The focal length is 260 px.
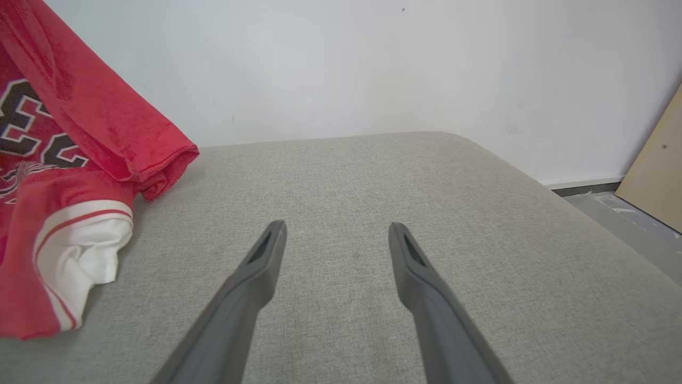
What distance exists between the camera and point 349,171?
32.6 centimetres

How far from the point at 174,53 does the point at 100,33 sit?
0.125 metres

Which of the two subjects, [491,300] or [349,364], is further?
[491,300]

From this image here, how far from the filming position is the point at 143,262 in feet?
0.657

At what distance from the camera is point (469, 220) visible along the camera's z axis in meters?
0.252

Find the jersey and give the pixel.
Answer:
(64, 176)

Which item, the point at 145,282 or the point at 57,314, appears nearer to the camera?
the point at 57,314

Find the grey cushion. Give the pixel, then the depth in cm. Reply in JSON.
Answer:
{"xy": [373, 186], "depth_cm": 29.5}

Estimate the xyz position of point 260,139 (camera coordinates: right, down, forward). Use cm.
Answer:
(-18.0, -12.2, 61.1)

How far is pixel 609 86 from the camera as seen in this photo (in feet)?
2.310

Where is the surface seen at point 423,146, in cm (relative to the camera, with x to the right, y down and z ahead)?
(13.4, -7.1, 41.1)

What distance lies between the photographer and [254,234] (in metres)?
0.227

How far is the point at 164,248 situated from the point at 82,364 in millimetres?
87

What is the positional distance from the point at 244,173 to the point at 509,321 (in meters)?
0.290

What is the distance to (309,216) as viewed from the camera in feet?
0.812

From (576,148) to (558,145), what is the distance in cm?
8.2

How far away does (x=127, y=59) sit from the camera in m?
0.480

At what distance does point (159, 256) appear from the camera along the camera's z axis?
0.206 metres
